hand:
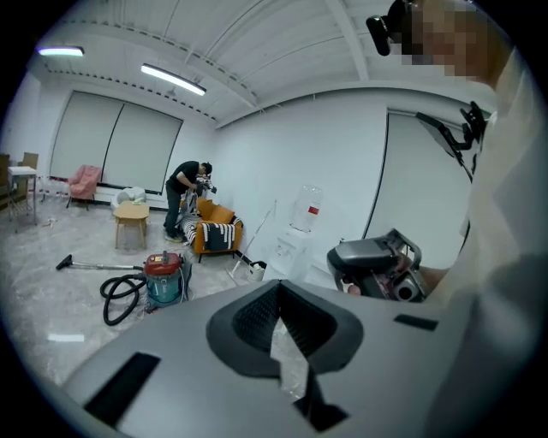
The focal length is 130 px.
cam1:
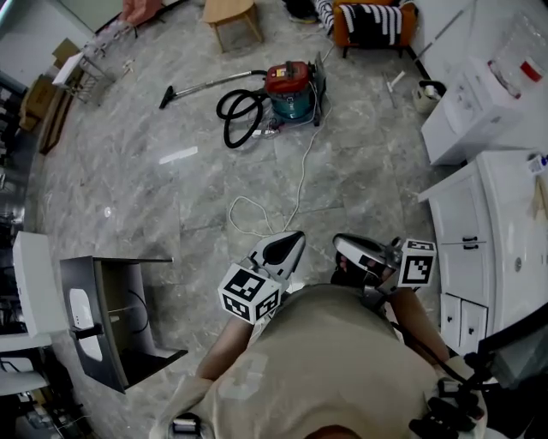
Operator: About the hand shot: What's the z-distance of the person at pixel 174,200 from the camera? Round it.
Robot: 6 feet
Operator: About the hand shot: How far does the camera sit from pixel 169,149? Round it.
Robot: 9 feet
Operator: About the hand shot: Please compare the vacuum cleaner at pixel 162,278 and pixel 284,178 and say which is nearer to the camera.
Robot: the vacuum cleaner at pixel 162,278
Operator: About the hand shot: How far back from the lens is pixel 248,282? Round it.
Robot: 5 feet
